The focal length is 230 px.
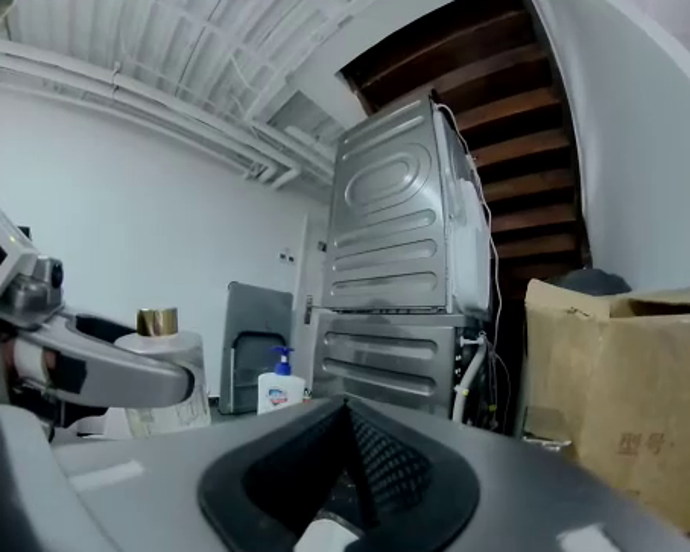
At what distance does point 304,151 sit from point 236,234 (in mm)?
976

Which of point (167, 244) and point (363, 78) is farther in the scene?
point (167, 244)

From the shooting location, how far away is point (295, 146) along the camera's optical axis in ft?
5.893

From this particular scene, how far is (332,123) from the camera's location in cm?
190.4

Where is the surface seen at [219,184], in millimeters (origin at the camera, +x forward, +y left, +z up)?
(1928, 1167, 861)

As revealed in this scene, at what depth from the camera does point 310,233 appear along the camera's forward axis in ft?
8.851

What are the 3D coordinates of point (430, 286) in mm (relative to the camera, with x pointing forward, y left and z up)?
(579, -225, -27)

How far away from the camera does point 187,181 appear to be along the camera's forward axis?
1.717m

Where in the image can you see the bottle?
[158,344]

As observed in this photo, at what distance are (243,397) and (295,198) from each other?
2137 millimetres

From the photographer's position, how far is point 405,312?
620 mm

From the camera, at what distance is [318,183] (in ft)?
8.894

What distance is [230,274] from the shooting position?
76.58 inches

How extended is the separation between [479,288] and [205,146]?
7.600ft

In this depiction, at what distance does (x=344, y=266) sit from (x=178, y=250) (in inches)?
62.77

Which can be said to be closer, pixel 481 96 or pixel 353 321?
pixel 353 321

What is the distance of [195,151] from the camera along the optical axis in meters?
1.763

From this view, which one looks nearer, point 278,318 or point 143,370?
point 143,370
